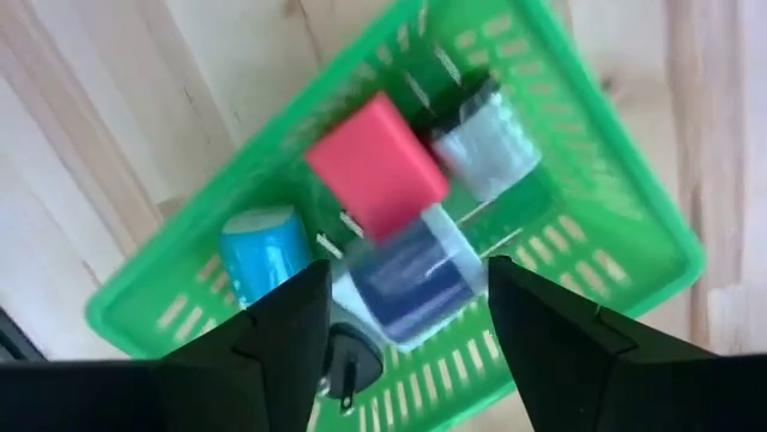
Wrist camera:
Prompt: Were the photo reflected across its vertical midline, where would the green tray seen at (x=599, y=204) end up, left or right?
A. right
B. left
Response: B.

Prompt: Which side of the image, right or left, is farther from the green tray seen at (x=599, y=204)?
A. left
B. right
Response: A.

